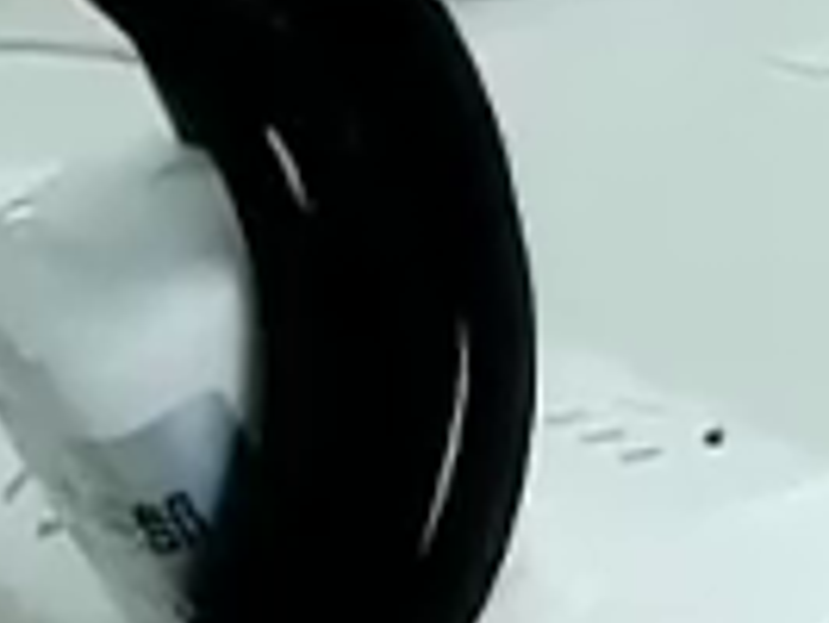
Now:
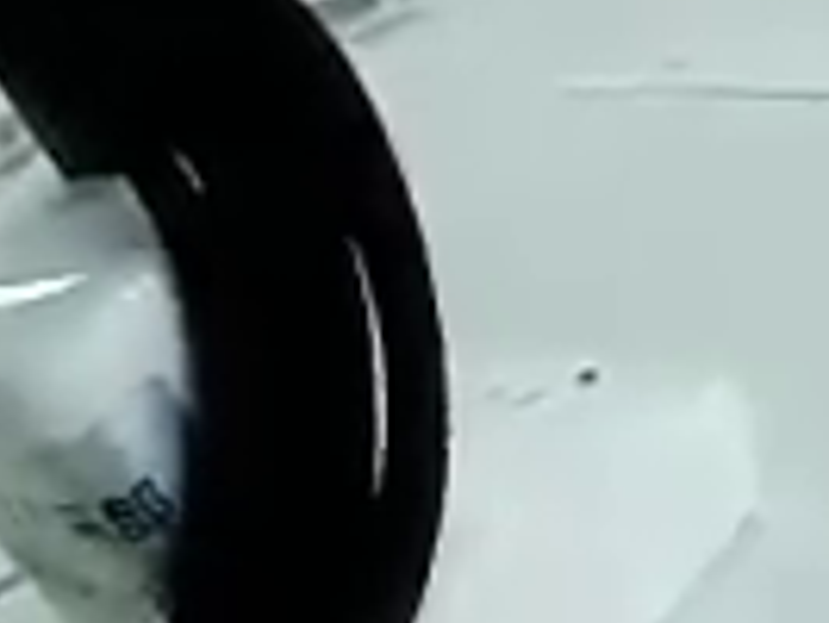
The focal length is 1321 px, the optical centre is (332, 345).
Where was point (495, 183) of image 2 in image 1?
[690, 140]
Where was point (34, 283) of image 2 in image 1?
moved
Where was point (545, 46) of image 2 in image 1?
[752, 19]
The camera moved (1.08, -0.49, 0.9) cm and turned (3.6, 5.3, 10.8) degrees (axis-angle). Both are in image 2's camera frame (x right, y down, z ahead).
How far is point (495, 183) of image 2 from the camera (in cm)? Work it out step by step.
Match in image 1: (690, 140)
Lens distortion: too large to triangulate
Depth by eye ≈ 33.7 cm
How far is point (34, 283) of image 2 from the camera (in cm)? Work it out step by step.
Match in image 1: it moved, so can't triangulate
Depth by eye ≈ 10.6 cm
